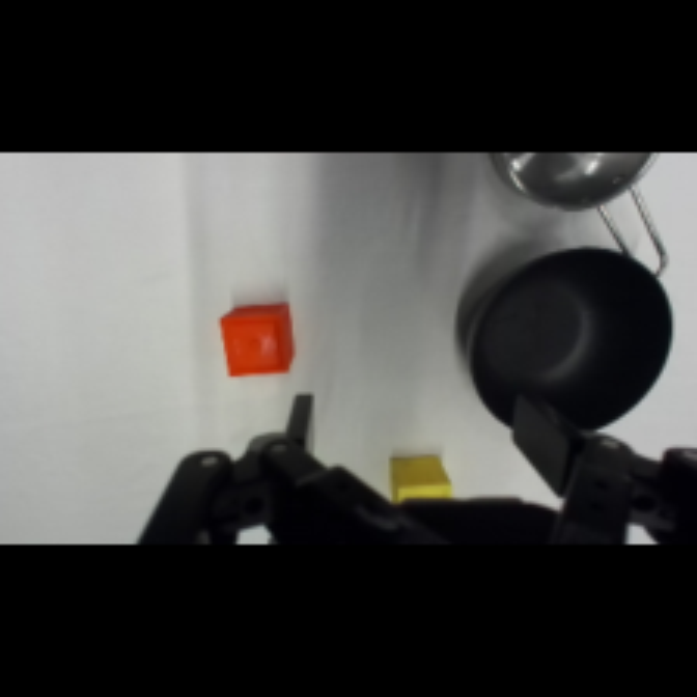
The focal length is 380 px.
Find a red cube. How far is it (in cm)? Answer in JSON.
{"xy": [256, 340], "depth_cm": 33.3}
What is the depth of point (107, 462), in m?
0.424
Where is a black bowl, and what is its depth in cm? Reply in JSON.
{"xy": [564, 337], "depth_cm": 38.4}
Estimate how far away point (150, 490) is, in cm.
43.6
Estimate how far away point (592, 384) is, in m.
0.374
